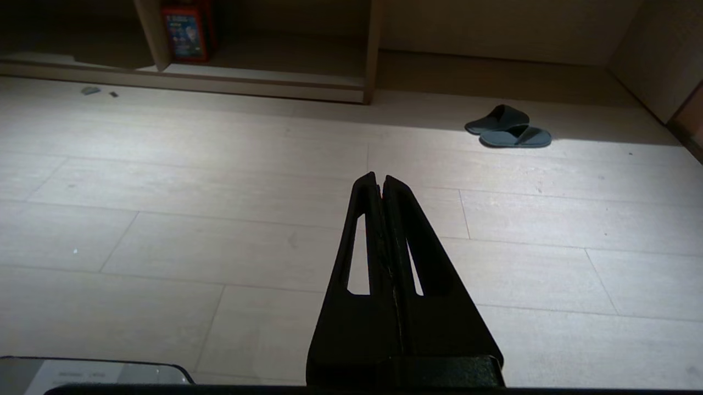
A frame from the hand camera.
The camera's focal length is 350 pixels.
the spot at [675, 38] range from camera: 137.6 centimeters
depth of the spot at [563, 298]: 83.8 centimeters
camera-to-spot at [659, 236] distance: 99.6 centimeters
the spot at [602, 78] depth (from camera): 165.6 centimeters
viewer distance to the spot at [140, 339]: 71.7 centimeters
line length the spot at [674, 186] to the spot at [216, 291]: 142.4 centimeters
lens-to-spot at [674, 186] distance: 114.8 centimeters
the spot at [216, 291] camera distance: 80.3 centimeters
